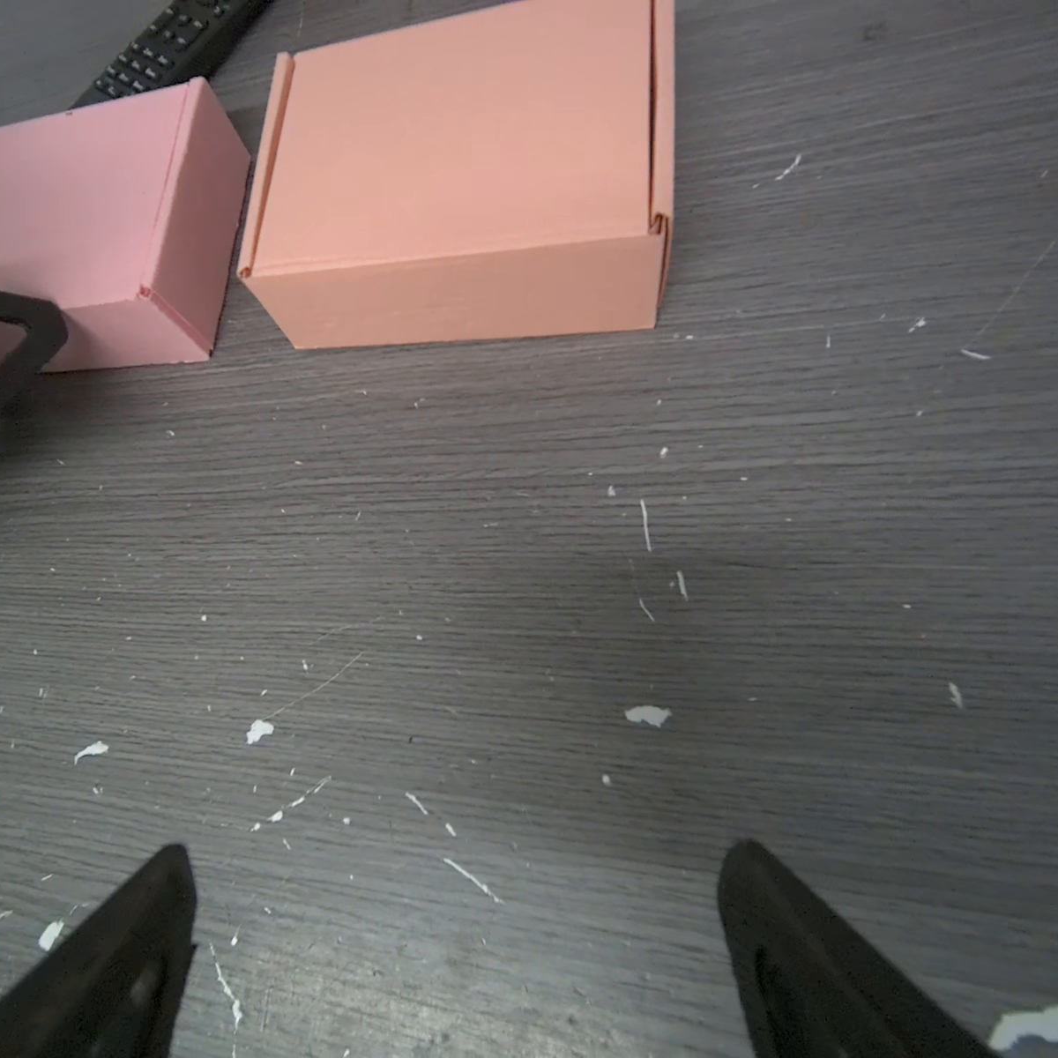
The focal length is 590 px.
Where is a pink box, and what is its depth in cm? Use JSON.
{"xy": [79, 207], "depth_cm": 25.7}
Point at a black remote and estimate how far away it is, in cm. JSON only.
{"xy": [191, 34], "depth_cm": 30.6}
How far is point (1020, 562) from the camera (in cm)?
16.6
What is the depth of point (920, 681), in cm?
16.5
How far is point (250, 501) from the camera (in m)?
0.244
